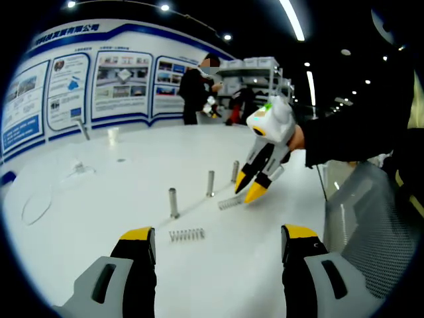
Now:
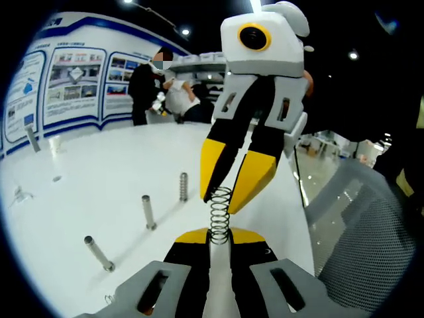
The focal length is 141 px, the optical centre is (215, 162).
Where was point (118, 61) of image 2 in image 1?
[165, 64]
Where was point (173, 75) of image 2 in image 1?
[220, 79]
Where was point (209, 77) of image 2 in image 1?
[255, 81]
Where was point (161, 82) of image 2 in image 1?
[210, 85]
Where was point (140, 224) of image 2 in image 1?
[200, 193]
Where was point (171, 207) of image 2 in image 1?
[224, 185]
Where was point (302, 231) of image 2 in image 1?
[319, 215]
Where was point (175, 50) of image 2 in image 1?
[219, 55]
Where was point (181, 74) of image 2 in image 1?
[228, 78]
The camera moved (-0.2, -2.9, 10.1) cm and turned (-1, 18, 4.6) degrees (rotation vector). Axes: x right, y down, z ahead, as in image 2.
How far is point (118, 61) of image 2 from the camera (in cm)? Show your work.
Same point in image 1: (165, 64)
Lens distortion: too large to triangulate
Estimated depth ~ 134.7 cm
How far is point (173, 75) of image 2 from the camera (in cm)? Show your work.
Same point in image 1: (220, 79)
Lens distortion: too large to triangulate
Estimated depth ~ 257.8 cm
